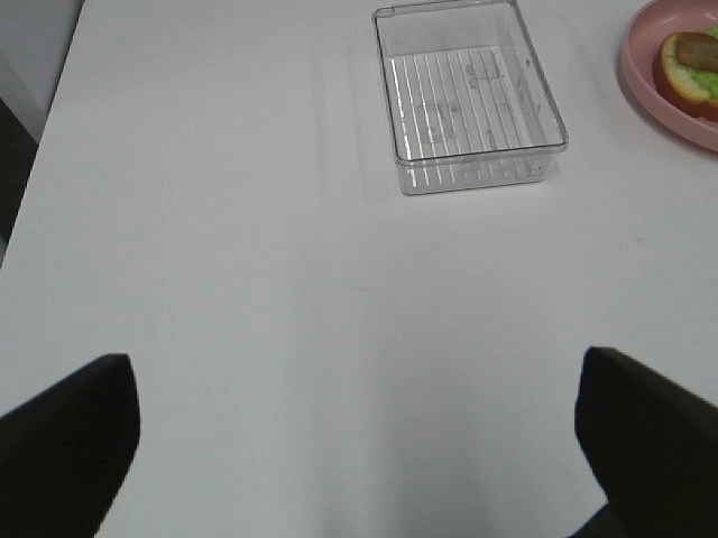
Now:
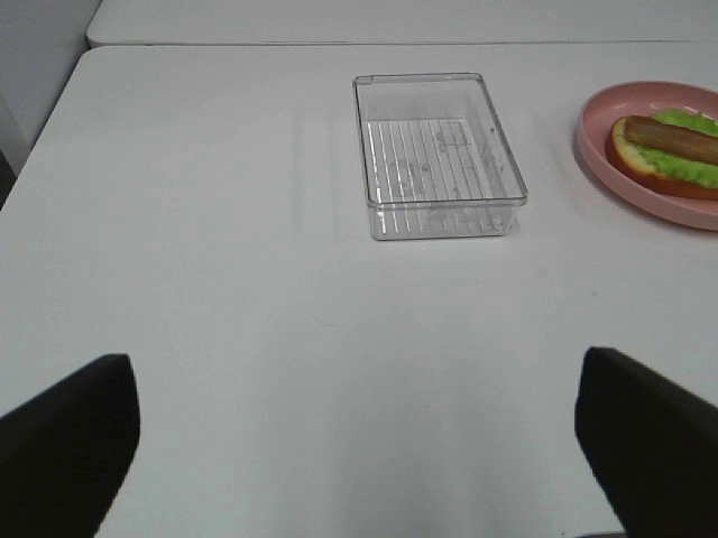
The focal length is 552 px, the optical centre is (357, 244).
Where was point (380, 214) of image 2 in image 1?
[410, 171]
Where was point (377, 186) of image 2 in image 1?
[404, 134]
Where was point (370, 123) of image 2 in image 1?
[394, 59]
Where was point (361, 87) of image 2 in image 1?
[382, 21]
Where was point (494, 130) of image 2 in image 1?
[530, 63]
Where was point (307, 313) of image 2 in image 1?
[341, 278]
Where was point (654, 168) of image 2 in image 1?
[708, 94]
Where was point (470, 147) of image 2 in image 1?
[503, 79]
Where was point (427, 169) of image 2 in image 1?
[458, 110]
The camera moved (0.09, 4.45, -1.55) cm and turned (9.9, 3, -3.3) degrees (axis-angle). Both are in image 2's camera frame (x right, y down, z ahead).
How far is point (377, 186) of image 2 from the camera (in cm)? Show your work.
Match in image 1: (404, 134)
Lens distortion: small
Without the rotation = (404, 134) rotated by (-9.9, -3, 3.3) degrees = (378, 233)
Parallax in y = 233 − 186 = 47 px
Pixels from centre = 233 − 244 = -11 px
Depth = (focal length × move down − pixels from centre × move ahead) ÷ parallax = (552 × 4.45 − (-11) × (-1.55)) ÷ 47 = (2456.4 − 17.05) ÷ 47 = 2439.35 ÷ 47 = 51.9 cm
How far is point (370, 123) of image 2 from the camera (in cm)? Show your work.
Match in image 1: (394, 59)
Lens distortion: small
Without the rotation = (394, 59) rotated by (-9.9, -3, 3.3) degrees = (372, 162)
Parallax in y = 162 − 123 = 39 px
Pixels from centre = 162 − 244 = -82 px
Depth = (focal length × move down − pixels from centre × move ahead) ÷ parallax = (552 × 4.45 − (-82) × (-1.55)) ÷ 39 = (2456.4 − 127.1) ÷ 39 = 2329.3 ÷ 39 = 59.7 cm
